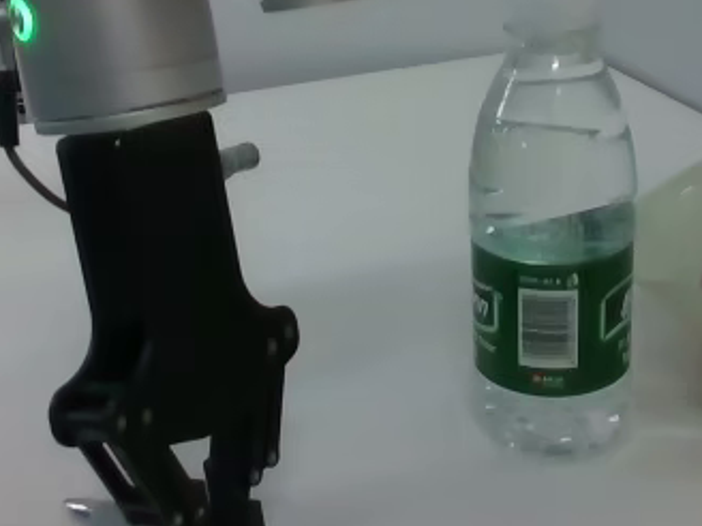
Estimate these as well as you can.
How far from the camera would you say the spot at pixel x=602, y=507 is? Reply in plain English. Around 462 mm.
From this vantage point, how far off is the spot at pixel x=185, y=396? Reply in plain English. 391 mm.
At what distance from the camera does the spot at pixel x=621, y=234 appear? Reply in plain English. About 452 mm from the camera.
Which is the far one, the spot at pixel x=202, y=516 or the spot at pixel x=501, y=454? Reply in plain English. My answer is the spot at pixel x=501, y=454.
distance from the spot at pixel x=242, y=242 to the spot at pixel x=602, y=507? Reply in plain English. Approximately 291 mm.
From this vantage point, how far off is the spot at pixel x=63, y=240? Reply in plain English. 707 mm.
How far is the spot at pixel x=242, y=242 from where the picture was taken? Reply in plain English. Maybe 693 mm.
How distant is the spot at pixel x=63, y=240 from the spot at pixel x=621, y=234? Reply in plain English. Estimated: 357 mm.
